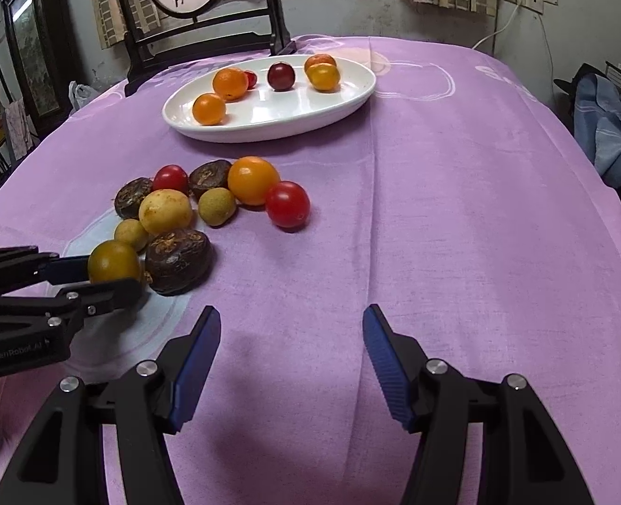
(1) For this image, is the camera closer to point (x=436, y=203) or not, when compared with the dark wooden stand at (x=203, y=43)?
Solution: Yes.
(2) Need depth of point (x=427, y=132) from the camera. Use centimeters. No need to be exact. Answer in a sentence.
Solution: The z-distance from the camera to point (x=427, y=132) is 24 cm.
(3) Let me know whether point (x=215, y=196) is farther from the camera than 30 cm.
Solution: No.
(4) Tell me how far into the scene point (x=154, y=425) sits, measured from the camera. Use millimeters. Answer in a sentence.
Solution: Seen from the camera, point (x=154, y=425) lies at a depth of 51 mm.
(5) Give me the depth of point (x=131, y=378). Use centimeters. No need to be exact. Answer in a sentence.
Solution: The z-distance from the camera to point (x=131, y=378) is 6 cm.
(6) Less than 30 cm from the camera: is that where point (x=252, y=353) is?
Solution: Yes.
